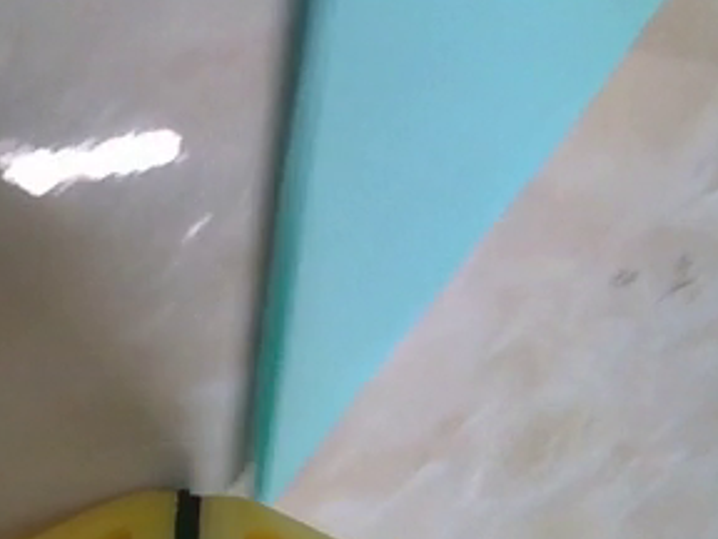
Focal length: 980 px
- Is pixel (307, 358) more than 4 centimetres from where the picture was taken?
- yep
